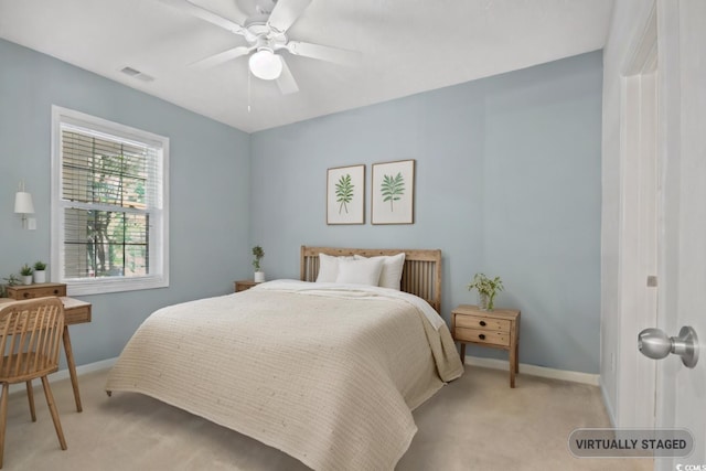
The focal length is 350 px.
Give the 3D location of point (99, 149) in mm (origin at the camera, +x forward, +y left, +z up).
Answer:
(3377, 2454, 834)

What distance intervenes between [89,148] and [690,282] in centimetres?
420

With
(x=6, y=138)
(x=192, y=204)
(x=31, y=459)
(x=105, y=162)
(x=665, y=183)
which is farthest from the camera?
(x=192, y=204)

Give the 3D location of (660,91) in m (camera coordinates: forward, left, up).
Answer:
(0.88, -0.77, 0.36)

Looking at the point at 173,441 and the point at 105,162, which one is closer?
the point at 173,441

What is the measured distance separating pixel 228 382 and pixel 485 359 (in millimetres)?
2403

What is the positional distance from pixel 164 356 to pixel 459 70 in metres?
3.33

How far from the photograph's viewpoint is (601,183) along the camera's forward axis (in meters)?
2.84

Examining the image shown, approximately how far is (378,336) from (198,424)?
4.30ft

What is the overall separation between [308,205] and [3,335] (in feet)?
10.1

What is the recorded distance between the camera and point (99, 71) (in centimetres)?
321

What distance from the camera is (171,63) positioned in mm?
3076

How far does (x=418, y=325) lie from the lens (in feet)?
8.80

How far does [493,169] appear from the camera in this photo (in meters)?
3.31

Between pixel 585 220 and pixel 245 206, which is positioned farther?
pixel 245 206

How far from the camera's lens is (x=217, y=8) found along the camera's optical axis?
92.7 inches

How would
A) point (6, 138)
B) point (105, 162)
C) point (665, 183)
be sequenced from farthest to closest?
point (105, 162) > point (6, 138) > point (665, 183)

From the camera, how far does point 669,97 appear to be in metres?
0.81

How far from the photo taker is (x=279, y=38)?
2.39 metres

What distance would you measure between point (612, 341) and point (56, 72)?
4803 mm

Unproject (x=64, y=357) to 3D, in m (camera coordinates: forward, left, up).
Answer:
(3.03, 2.51, -1.07)

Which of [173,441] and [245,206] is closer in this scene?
[173,441]

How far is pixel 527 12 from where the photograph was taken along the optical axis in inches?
94.4
